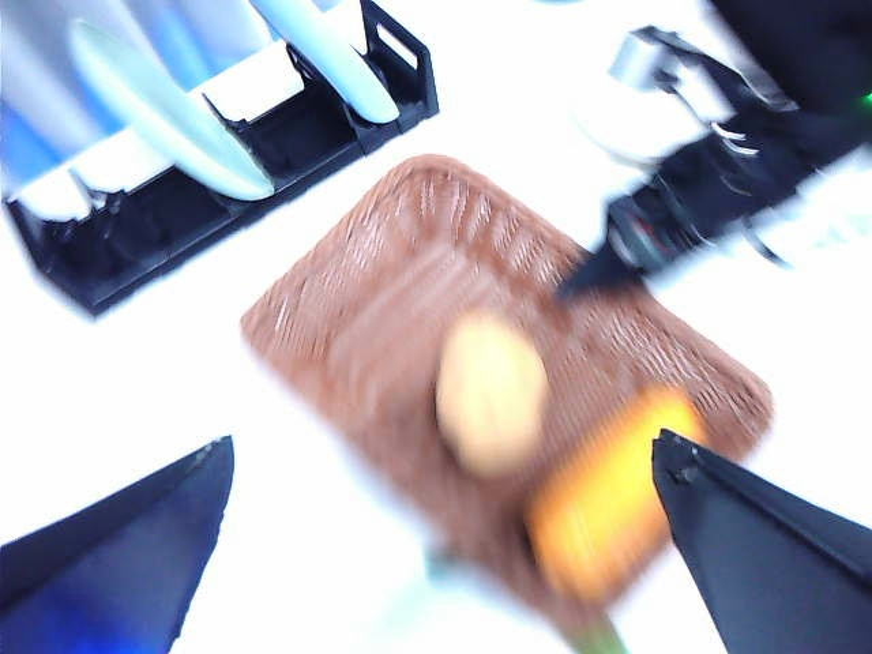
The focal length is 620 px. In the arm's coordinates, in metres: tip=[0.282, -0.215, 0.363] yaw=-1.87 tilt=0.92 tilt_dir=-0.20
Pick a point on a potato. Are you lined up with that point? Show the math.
Potato: pixel (491, 388)
Where the gripper would land if it went straight down: (509, 629)
Error right in the image: about 0.000 m
Error up in the image: about 0.134 m
Image right, in the arm's axes = (cos(yaw), sin(yaw)) = (cos(-1.87), sin(-1.87)) = (-0.295, -0.956)
Image up, in the arm's axes = (-sin(yaw), cos(yaw)) = (0.956, -0.295)
Move = error right * image right + error up * image up = 0.000 * (-0.295, -0.956) + 0.134 * (0.956, -0.295) = (0.128, -0.040) m
Target = tip + move = (0.282, -0.215) + (0.128, -0.040) = (0.410, -0.255) m
Distance to move = sqrt(0.128^2 + (-0.040)^2) = 0.134 m
Lined up (within 0.02 m)? 0.134 >= 0.02, so no
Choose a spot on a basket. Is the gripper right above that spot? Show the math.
Basket: pixel (410, 273)
Where the gripper would land if it went straight down: (509, 629)
Error right in the image: about -0.068 m
Error up in the image: about 0.276 m
Image right, in the arm's axes = (cos(yaw), sin(yaw)) = (cos(-1.87), sin(-1.87)) = (-0.295, -0.956)
Image up, in the arm's axes = (-sin(yaw), cos(yaw)) = (0.956, -0.295)
Move = error right * image right + error up * image up = -0.068 * (-0.295, -0.956) + 0.276 * (0.956, -0.295) = (0.284, -0.016) m
Target = tip + move = (0.282, -0.215) + (0.284, -0.016) = (0.566, -0.231) m
Distance to move = sqrt(0.284^2 + (-0.016)^2) = 0.284 m
Lined up (within 0.02 m)? 0.284 >= 0.02, so no
